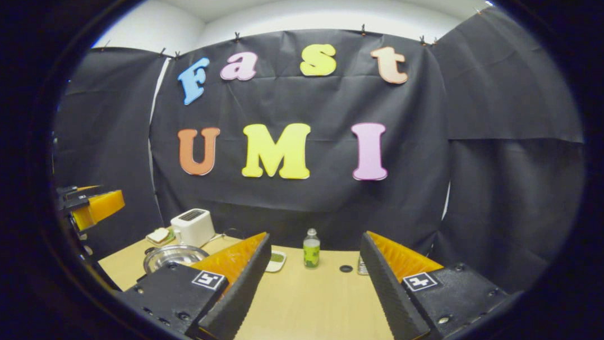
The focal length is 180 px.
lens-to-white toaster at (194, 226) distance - 672 mm
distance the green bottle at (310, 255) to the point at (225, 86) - 1056 mm
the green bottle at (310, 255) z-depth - 595 mm
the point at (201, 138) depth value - 890 mm
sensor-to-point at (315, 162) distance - 854 mm
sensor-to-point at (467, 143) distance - 555 mm
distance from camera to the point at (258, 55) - 848 mm
